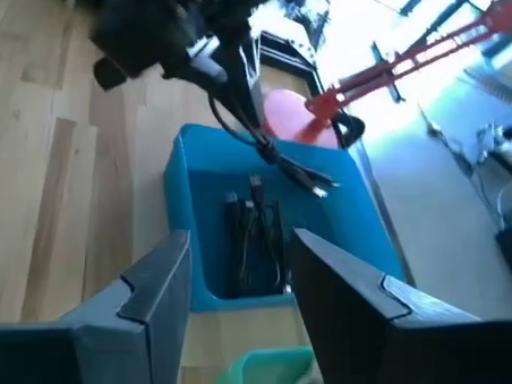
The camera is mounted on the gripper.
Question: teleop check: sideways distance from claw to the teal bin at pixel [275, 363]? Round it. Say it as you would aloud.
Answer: Right four centimetres

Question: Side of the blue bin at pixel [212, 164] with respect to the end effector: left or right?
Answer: Left

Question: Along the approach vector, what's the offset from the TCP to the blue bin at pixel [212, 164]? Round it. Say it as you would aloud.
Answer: Thirty-three centimetres

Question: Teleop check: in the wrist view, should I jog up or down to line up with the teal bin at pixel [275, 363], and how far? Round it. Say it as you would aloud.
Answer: Down twenty centimetres

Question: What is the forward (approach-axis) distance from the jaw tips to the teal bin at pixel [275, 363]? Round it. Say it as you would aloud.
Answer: Fourteen centimetres

